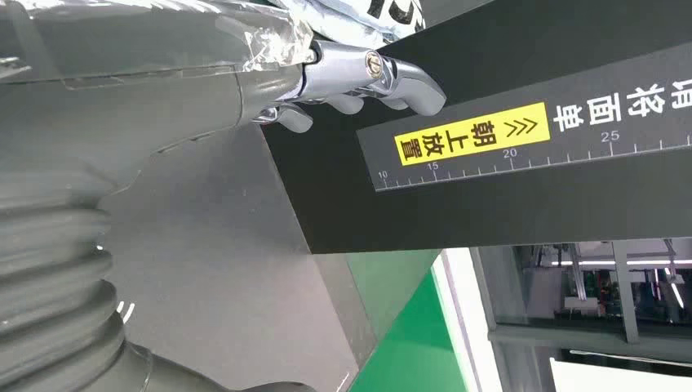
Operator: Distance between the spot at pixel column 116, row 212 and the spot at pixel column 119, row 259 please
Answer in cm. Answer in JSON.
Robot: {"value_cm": 2.6}
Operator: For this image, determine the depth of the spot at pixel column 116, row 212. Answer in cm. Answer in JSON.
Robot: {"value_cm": 19.9}
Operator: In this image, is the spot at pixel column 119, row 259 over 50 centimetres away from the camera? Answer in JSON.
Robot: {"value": false}
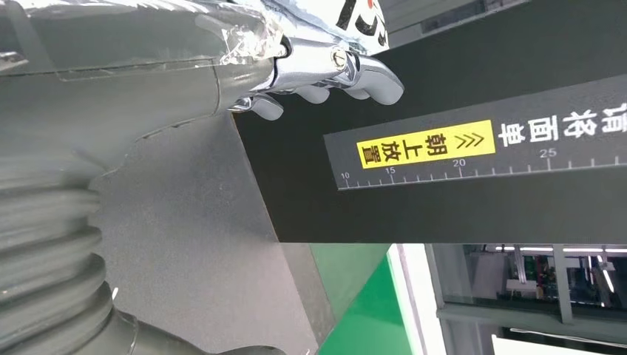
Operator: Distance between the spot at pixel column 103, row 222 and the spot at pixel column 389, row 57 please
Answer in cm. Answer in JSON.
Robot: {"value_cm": 21.0}
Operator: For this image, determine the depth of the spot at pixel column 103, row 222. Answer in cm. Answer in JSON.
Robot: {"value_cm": 19.9}
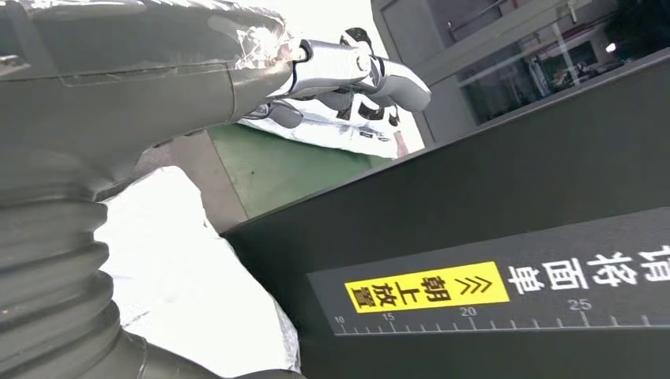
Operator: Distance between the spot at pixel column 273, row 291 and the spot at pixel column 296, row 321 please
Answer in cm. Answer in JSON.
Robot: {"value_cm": 2.8}
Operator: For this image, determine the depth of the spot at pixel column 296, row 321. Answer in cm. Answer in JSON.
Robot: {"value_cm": 25.0}
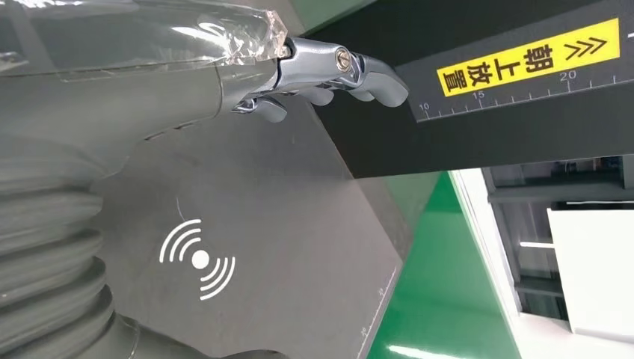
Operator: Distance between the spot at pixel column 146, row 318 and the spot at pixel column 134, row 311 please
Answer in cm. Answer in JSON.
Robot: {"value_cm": 0.9}
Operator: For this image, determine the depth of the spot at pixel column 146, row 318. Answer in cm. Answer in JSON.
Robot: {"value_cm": 18.1}
